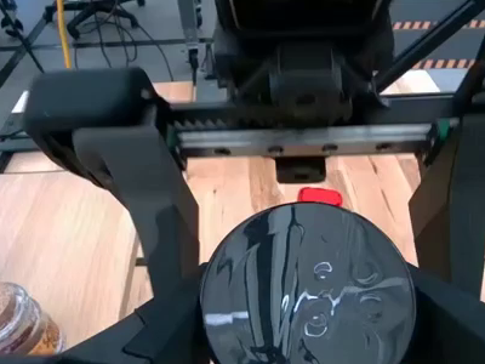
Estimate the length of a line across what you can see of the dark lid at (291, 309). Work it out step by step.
Actual size ≈ 4.3 cm
Edge pixels: (201, 309), (414, 309)
Apparent size = 414 - 201 = 213 px
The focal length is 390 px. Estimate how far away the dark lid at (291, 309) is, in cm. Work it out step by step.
Distance = focal length × actual size / apparent size = 390 × 4.3 / 213 = 7.9 cm
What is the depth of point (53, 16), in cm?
257.5
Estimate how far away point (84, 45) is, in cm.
239.0
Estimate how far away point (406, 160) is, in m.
0.587
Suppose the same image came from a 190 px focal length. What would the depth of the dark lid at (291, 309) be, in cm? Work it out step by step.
Distance = focal length × actual size / apparent size = 190 × 4.3 / 213 = 3.8 cm
